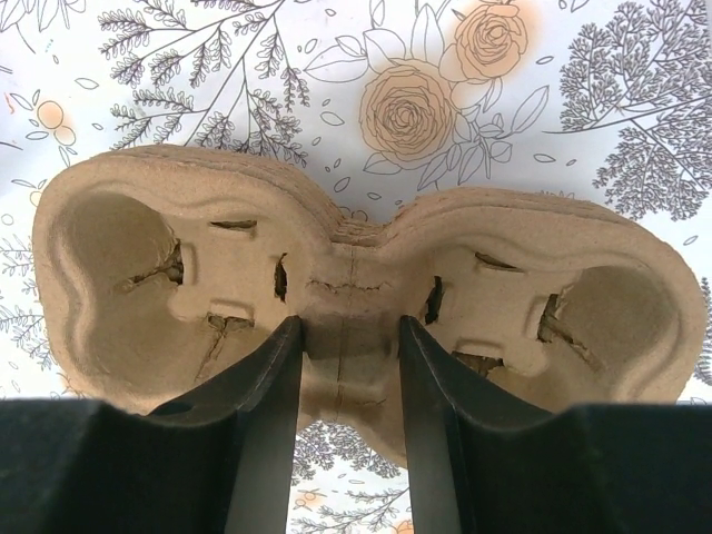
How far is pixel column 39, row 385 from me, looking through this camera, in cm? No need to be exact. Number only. 26
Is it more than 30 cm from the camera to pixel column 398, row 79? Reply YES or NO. NO
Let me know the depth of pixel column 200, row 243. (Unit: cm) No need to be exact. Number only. 18
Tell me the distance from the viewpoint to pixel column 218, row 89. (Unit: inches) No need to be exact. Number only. 7
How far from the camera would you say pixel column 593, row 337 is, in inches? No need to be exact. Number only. 6
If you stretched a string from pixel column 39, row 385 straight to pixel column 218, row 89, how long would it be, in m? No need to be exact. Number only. 0.21
